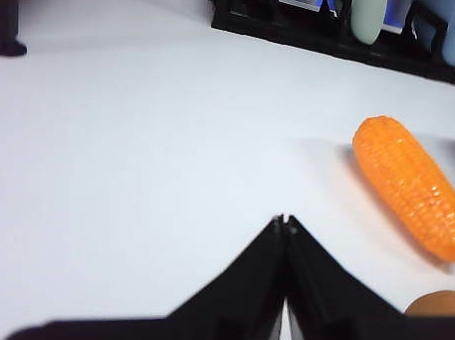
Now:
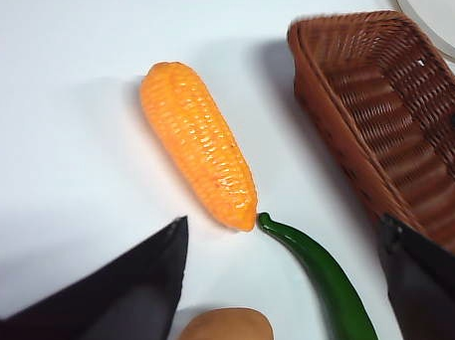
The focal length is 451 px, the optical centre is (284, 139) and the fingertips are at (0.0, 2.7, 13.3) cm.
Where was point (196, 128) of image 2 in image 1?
[407, 155]
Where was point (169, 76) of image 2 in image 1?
[380, 121]
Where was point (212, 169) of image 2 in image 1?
[424, 190]
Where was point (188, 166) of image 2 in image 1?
[398, 190]
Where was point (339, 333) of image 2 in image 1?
out of view
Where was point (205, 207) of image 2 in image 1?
[415, 236]
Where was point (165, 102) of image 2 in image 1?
[377, 138]
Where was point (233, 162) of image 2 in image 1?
[444, 188]
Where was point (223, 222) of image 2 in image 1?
[435, 250]
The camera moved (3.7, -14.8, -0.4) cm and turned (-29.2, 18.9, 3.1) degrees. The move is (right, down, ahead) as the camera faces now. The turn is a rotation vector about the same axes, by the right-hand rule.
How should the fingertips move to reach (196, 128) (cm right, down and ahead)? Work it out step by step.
Same point in image 1: (407, 155)
Lens distortion: small
With the camera's turn undone = (407, 155) rotated by (29.2, -18.9, -3.1) degrees = (251, -94)
Shift in y = -94 - 128 = -222 px
Pixels from centre = -94 - 139 = -233 px
Depth = (focal length * move down - pixels from centre * move ahead) / shift = (451 * (-14.8) - (-233) * (-0.4)) / (-222) = (-6674.8 - 93.2) / (-222) = -6768 / (-222) = 30.5 cm
Right of the camera = (x - centre x) * depth / focal length = (196 - 284) * 30.5 / 451 = -6.0 cm
Down from the camera = (y - centre y) * depth / focal length = (128 - 139) * 30.5 / 451 = -0.7 cm
From the fingertips = (right, down, depth) - fingertips = (-6.0, -0.7, 30.5) - (0.0, 2.7, 13.3) = (-6.0, -3.4, 17.2) cm
Between the fingers? no
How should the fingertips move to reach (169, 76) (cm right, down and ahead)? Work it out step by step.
Same point in image 1: (380, 121)
Lens distortion: small
With the camera's turn undone = (380, 121) rotated by (29.2, -18.9, -3.1) degrees = (221, -139)
Shift in y = -139 - 76 = -215 px
Pixels from centre = -139 - 139 = -278 px
Depth = (focal length * move down - pixels from centre * move ahead) / shift = (451 * (-14.8) - (-278) * (-0.4)) / (-215) = (-6674.8 - 111.2) / (-215) = -6786 / (-215) = 31.6 cm
Right of the camera = (x - centre x) * depth / focal length = (169 - 284) * 31.6 / 451 = -8.1 cm
Down from the camera = (y - centre y) * depth / focal length = (76 - 139) * 31.6 / 451 = -4.4 cm
From the fingertips = (right, down, depth) - fingertips = (-8.1, -4.4, 31.6) - (0.0, 2.7, 13.3) = (-8.1, -7.1, 18.3) cm
Between the fingers? no
